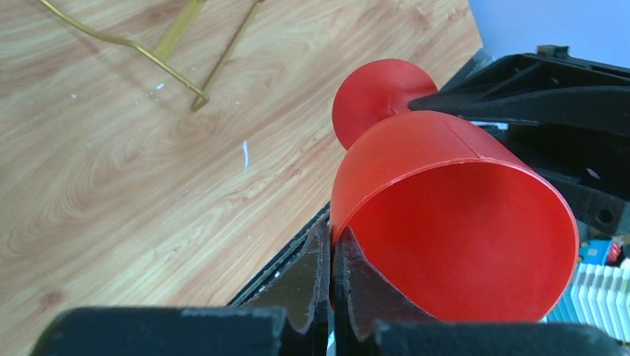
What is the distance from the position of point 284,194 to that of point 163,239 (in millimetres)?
141

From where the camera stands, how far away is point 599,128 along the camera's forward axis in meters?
0.183

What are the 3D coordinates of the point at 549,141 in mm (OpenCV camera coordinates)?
(140, -22, 230)

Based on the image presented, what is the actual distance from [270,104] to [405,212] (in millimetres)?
295

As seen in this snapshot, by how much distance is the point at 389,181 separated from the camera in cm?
11.4

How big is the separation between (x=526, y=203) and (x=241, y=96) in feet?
1.101

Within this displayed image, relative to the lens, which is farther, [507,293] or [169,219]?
[169,219]

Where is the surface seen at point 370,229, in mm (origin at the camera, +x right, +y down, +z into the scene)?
(25, 23, 179)

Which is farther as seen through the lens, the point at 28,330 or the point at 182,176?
the point at 182,176

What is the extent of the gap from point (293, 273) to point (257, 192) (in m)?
0.346

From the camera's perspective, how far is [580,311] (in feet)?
5.694

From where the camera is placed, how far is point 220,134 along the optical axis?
41.2 cm

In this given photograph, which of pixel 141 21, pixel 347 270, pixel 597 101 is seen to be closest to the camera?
pixel 347 270

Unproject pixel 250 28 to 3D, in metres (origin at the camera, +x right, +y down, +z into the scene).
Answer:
(-0.068, -0.160, 0.434)

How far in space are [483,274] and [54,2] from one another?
365mm

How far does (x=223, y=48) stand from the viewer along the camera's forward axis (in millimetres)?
414

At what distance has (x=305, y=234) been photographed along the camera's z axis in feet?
1.582

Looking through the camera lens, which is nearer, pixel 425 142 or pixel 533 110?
pixel 425 142

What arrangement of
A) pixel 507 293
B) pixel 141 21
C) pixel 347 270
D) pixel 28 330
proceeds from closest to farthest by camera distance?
pixel 347 270
pixel 507 293
pixel 28 330
pixel 141 21

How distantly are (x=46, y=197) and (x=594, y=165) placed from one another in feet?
1.232

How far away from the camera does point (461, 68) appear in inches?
27.80

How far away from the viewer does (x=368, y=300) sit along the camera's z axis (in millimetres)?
79

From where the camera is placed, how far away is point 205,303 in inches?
15.65
